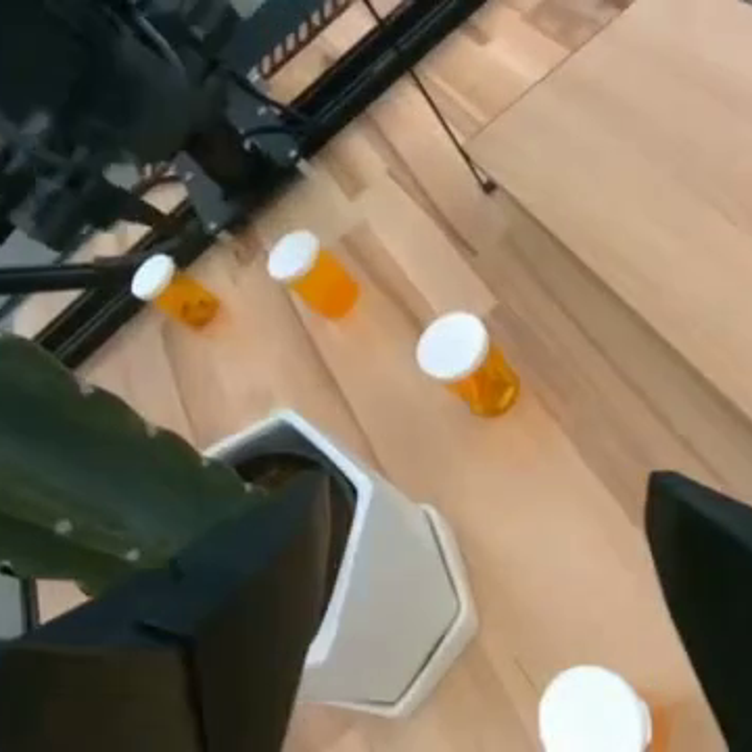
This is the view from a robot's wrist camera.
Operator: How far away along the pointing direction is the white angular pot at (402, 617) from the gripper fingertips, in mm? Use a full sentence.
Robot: The remaining forward travel before the fingers are even with the white angular pot at (402, 617) is 173 millimetres.
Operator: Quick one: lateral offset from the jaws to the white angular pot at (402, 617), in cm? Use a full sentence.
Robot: To be in line with the white angular pot at (402, 617), the fingertips should slide 2.4 centimetres to the left.
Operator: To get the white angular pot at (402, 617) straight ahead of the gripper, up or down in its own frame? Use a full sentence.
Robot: In the gripper's own frame, pointing straight at the white angular pot at (402, 617) requires the gripper to move down.
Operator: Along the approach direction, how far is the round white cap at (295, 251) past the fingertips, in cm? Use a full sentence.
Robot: The approach-axis offset between the TCP and the round white cap at (295, 251) is 42.4 centimetres.
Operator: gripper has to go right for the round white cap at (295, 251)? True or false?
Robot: false
